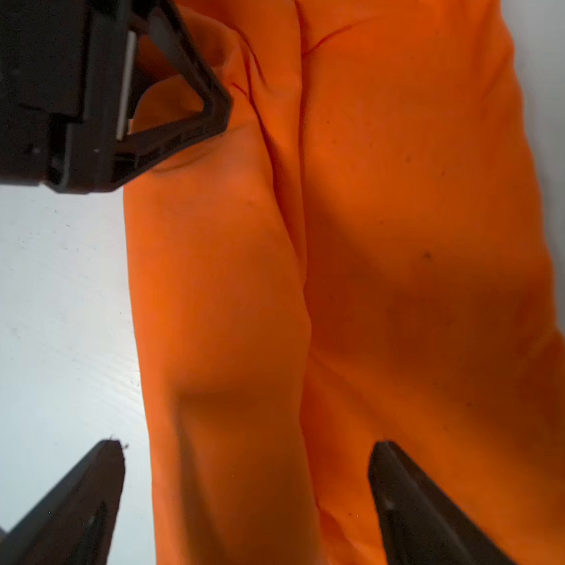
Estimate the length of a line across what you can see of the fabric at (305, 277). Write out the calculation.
True size ≈ 18.7 cm
Edge pixels: (131, 295), (548, 254)
Size in the image = sqrt((548 - 131)^2 + (295 - 254)^2) = 419 px
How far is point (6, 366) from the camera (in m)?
0.209
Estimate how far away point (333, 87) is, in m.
0.171
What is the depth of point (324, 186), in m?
0.172
